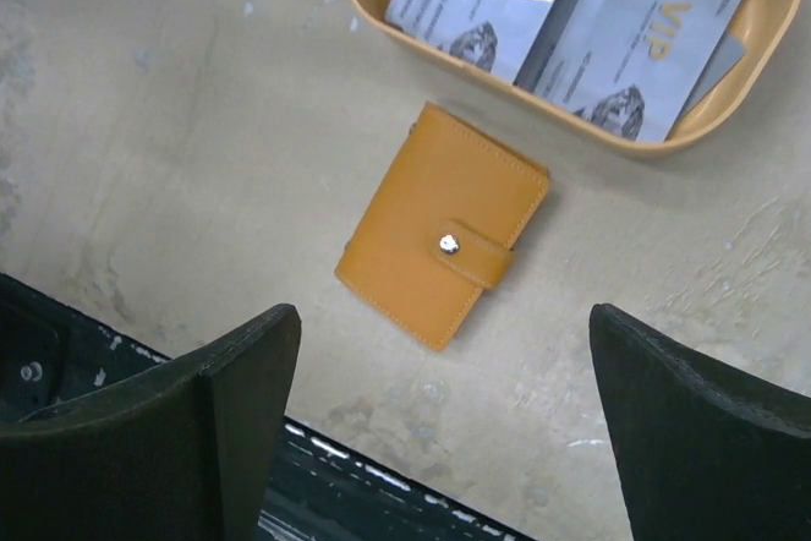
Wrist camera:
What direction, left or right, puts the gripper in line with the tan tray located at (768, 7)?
Pretty sure it's right.

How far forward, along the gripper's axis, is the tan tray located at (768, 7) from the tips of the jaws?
Something like 13.5 centimeters.

